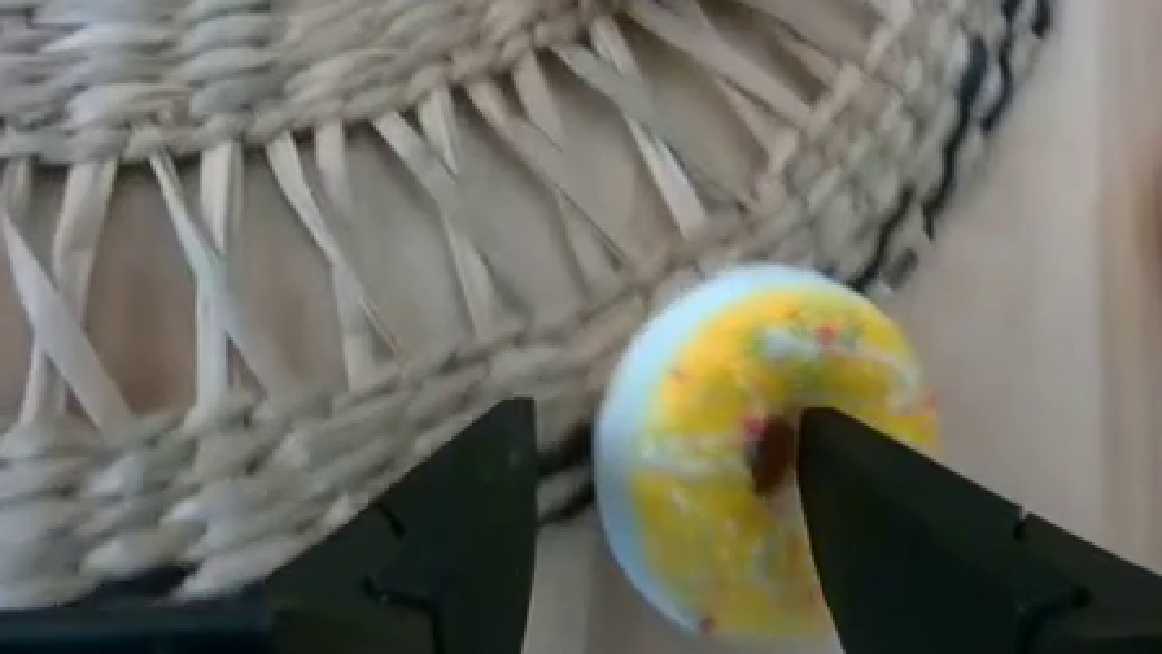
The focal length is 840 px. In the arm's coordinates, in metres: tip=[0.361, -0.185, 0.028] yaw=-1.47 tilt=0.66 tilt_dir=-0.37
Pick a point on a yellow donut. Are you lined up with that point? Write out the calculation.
Yellow donut: pixel (740, 455)
Spot straight below the gripper: (681, 438)
Offset right in the image ≈ 0.004 m
Offset up in the image ≈ -0.002 m
Image right, in the arm's axes = (cos(yaw), sin(yaw)) = (cos(-1.47), sin(-1.47)) = (0.101, -0.995)
Image up, in the arm's axes = (-sin(yaw), cos(yaw)) = (0.995, 0.101)
Move = offset right × image right + offset up × image up = 0.004 × (0.101, -0.995) + (-0.002) × (0.995, 0.101) = (-0.002, -0.004) m
Goal = tip + move = (0.361, -0.185) + (-0.002, -0.004) = (0.359, -0.189) m
Length of the move = √((-0.002)² + (-0.004)²) = 0.004 m
Lined up (within 0.02 m)? 0.004 < 0.02, so yes
